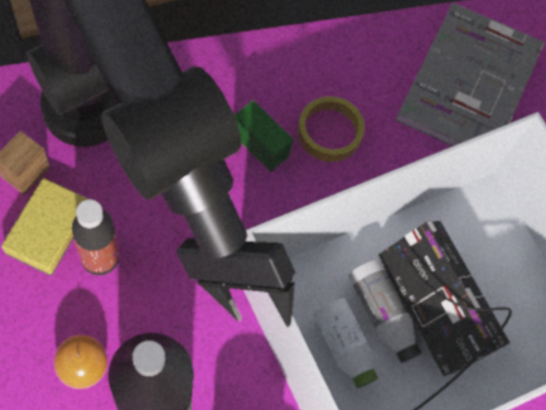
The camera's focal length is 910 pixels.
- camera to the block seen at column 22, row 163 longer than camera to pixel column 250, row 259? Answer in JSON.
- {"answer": true}
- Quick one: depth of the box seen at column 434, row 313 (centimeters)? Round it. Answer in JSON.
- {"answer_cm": 116}
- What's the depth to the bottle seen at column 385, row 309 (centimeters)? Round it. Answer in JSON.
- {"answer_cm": 116}
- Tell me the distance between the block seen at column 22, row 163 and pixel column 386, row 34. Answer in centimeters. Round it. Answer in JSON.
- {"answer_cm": 58}
